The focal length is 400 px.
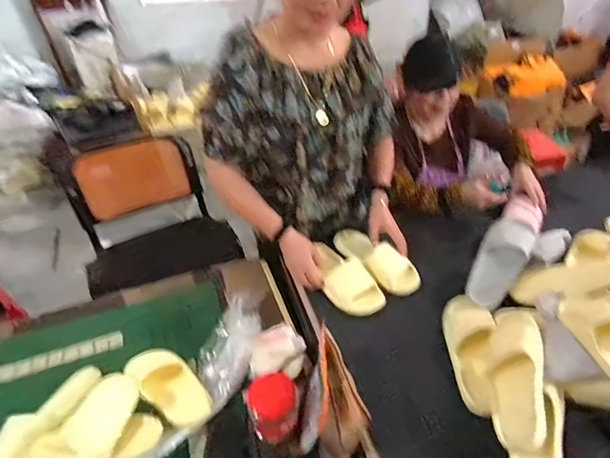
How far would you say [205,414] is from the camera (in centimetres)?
86.0

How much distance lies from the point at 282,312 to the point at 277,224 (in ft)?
0.859

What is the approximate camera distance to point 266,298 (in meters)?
1.139

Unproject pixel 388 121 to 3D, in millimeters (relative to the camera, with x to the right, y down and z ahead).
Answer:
(234, -300, 1078)

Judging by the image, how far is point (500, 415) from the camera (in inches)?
25.78

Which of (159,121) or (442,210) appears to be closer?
(442,210)

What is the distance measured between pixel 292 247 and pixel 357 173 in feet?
0.852

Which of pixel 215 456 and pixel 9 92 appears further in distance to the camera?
pixel 9 92

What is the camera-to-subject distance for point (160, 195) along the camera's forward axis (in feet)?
8.617

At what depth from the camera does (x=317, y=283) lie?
968 millimetres

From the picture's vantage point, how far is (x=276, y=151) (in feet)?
3.165

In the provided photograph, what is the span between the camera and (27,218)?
7.383ft

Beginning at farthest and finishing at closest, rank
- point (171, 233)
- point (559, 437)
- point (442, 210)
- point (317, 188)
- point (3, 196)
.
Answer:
point (3, 196)
point (171, 233)
point (442, 210)
point (317, 188)
point (559, 437)

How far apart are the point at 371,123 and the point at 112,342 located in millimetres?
852

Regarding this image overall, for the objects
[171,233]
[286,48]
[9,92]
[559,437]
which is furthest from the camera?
[9,92]

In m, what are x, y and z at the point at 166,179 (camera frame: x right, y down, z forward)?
(-0.832, -0.310, 2.614)

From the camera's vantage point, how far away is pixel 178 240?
1685 millimetres

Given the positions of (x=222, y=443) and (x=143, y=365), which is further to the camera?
(x=143, y=365)

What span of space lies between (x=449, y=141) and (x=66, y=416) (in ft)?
3.950

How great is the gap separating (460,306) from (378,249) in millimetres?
245

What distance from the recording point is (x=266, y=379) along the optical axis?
0.784 meters

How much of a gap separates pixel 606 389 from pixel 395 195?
0.733 meters

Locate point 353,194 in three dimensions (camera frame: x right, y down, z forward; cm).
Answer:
(13.4, -9.2, 105.3)
